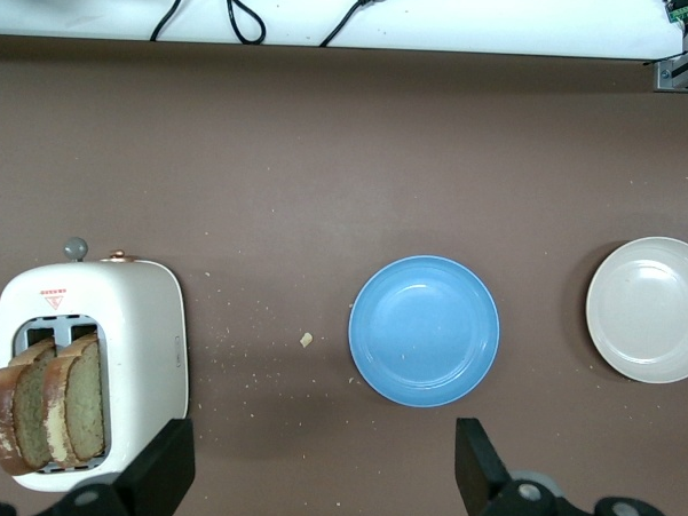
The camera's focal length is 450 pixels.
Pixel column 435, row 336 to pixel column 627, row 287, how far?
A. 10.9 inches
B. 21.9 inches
A.
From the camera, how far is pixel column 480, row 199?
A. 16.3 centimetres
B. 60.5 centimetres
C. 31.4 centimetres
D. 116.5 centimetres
B.
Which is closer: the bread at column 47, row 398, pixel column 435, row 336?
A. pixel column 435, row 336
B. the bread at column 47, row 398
B.
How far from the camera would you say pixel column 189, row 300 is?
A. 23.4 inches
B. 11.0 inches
A.
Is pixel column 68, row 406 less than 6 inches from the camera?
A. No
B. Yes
A.
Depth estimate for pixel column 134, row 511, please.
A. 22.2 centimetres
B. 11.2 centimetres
B.
